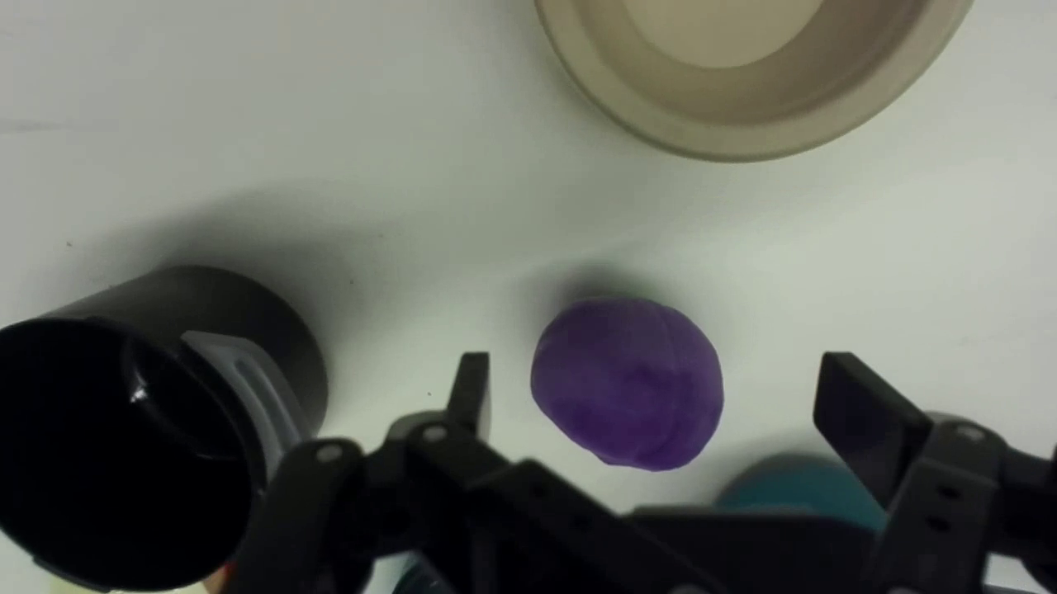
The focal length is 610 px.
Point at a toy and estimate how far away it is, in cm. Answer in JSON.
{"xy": [628, 383], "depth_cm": 22.0}
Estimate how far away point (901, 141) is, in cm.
25.8
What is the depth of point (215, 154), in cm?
26.3
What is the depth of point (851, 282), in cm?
27.7
